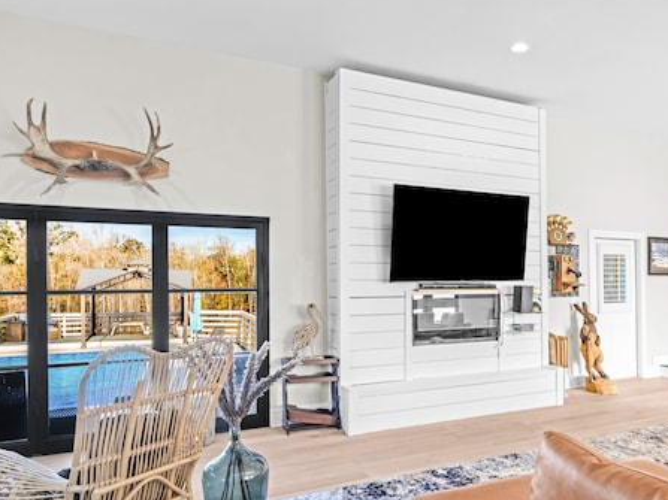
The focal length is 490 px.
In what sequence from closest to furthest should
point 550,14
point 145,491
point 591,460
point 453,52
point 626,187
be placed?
1. point 591,460
2. point 145,491
3. point 550,14
4. point 453,52
5. point 626,187

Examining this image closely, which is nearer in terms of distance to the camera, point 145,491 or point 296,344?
point 145,491

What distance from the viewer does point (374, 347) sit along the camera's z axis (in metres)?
4.51

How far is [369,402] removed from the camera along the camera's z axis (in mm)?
4228

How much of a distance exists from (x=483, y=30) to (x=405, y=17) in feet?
2.16

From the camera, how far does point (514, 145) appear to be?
5.23 m

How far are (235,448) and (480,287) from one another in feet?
10.5

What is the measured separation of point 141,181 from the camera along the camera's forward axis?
13.8ft

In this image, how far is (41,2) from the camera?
381cm

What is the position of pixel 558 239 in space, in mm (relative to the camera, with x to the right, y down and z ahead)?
(2680, -119, 5623)

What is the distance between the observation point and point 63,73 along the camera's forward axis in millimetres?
4090

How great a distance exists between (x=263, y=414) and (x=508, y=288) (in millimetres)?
2845

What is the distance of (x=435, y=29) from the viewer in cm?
392

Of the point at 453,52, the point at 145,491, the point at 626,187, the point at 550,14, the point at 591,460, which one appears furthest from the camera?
the point at 626,187

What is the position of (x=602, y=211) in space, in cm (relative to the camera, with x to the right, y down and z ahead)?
(351, -50, 613)

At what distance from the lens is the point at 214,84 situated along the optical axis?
4.51 m

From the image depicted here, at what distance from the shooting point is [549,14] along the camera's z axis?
3626 millimetres

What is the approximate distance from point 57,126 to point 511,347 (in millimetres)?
4601

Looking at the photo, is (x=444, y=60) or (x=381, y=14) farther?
(x=444, y=60)

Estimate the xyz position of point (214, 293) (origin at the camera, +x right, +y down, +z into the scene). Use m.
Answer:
(-1.06, 0.40, 4.46)

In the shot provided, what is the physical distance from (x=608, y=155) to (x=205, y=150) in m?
5.07

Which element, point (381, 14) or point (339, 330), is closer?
point (381, 14)

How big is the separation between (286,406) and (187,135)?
2.50 metres
